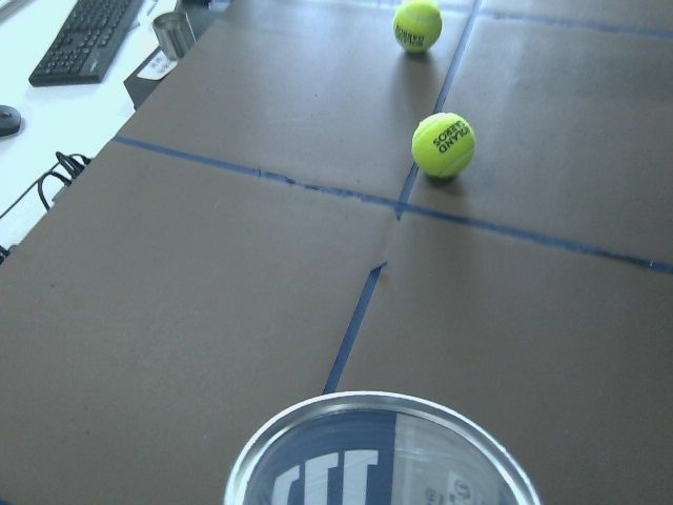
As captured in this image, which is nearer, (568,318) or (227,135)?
(568,318)

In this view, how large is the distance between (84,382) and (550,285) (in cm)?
44.8

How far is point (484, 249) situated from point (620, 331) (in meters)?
0.142

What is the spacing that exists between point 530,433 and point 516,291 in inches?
5.27

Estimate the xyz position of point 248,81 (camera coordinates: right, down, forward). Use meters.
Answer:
(-0.128, -0.251, 0.708)

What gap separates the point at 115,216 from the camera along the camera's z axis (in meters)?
0.574

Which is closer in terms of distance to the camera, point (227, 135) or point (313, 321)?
point (313, 321)

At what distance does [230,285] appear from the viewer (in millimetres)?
502

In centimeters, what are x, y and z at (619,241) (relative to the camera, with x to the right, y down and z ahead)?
(28.5, -1.4, 49.2)

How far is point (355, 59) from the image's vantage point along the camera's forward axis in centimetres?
71.7

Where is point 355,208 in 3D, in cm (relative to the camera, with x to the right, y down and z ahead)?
(2.1, -5.2, 54.9)

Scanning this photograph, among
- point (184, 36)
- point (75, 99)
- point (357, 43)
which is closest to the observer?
point (357, 43)

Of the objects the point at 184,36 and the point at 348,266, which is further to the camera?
the point at 184,36

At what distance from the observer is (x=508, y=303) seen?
463 mm

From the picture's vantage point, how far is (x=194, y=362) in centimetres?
45.6

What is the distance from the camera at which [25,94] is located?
3.016 feet

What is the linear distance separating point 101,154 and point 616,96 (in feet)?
2.196

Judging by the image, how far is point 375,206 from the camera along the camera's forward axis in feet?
1.800

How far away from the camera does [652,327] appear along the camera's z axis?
435 mm

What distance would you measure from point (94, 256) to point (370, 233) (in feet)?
1.005

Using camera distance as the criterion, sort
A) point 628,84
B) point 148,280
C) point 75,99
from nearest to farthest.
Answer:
point 148,280 < point 628,84 < point 75,99

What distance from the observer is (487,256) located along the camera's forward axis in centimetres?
49.7

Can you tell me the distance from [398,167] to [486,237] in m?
0.139
